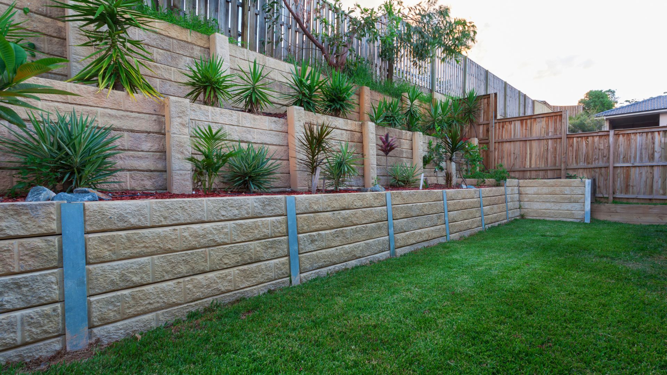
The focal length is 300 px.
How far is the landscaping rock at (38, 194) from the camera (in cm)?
227.0
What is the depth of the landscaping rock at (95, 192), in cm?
255.9
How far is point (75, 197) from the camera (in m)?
2.318
